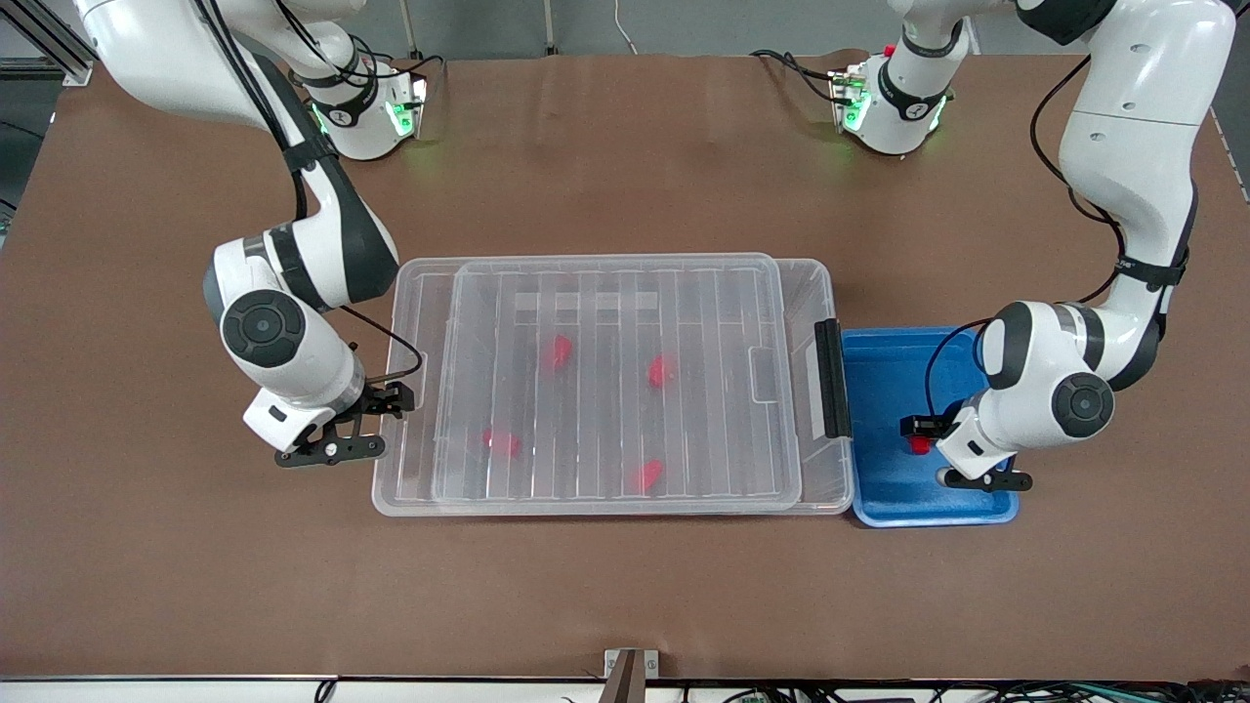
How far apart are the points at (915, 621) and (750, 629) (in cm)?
25.8
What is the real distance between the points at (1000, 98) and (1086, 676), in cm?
110.6
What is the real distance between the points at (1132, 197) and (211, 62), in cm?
92.9
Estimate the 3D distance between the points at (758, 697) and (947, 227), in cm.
92.3
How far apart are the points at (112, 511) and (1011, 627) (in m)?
1.471
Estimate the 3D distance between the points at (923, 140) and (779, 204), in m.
0.333
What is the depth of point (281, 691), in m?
0.968
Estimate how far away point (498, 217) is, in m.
1.252
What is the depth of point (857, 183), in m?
1.267
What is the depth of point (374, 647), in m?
0.982
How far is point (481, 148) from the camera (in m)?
1.311
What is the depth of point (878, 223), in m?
1.239
